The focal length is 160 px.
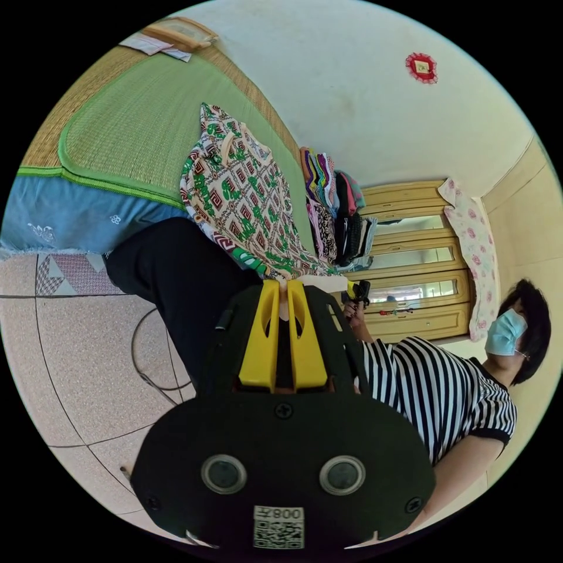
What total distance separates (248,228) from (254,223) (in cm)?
6.9

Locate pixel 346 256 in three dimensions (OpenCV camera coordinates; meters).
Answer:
(1.184, -0.612, 3.022)

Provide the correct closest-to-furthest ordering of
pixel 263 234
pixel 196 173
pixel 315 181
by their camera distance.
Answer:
pixel 196 173 → pixel 263 234 → pixel 315 181

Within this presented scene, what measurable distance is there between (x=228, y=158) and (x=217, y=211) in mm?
330

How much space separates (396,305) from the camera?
126.62 inches

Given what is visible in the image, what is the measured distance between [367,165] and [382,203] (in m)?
0.96

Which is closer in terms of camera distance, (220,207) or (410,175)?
(220,207)

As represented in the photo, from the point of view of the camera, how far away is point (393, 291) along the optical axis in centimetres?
325.0

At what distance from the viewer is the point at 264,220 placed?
2.835 ft

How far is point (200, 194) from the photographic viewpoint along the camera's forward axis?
475 mm

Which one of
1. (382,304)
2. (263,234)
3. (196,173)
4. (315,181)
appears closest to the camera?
(196,173)

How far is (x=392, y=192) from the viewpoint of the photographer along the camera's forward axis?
9.475 feet

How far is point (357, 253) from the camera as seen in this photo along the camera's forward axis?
2937 millimetres

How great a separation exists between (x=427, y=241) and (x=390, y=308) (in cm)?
173.8

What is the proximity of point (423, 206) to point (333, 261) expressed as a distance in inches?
100.66

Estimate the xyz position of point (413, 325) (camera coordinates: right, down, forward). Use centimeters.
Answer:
(282.5, 83.0, 291.3)

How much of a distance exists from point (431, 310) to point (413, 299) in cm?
49.6

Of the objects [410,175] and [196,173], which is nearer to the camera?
[196,173]

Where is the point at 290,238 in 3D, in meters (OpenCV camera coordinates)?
(0.031, -0.363, 1.167)

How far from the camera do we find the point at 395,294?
322.9 centimetres

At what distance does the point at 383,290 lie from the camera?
3366mm

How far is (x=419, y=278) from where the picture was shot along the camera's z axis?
9.402 feet
